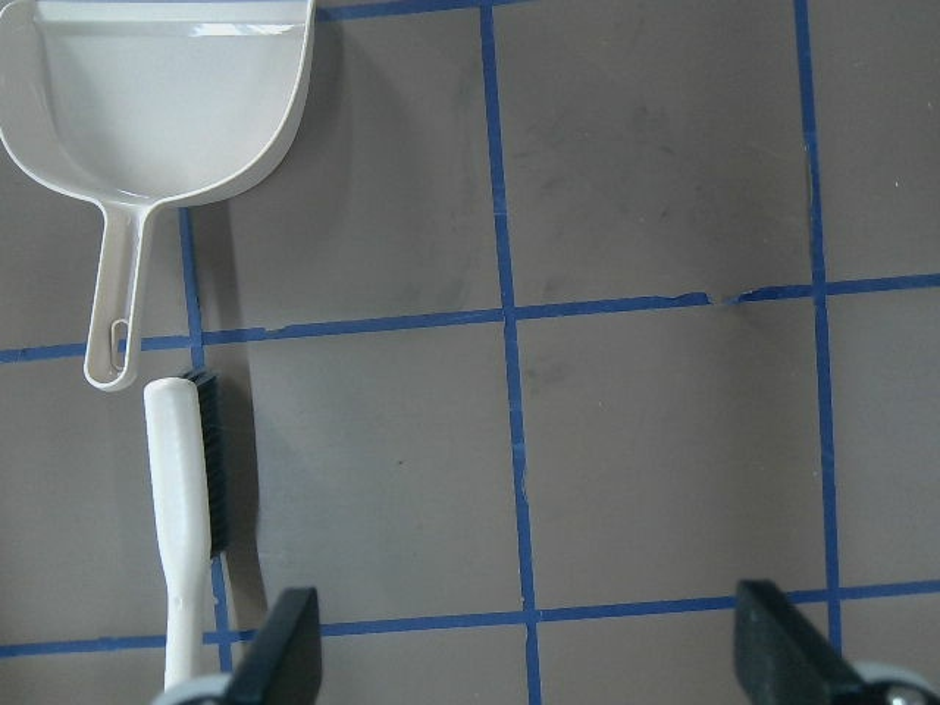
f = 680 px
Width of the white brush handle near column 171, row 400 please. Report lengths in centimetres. approximately 3.5 centimetres
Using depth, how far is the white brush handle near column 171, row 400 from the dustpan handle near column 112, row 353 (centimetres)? approximately 5.0 centimetres
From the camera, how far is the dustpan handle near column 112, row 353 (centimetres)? approximately 46.8 centimetres
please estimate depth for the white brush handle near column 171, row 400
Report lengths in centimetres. approximately 47.6 centimetres
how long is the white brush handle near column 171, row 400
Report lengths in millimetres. approximately 210 millimetres
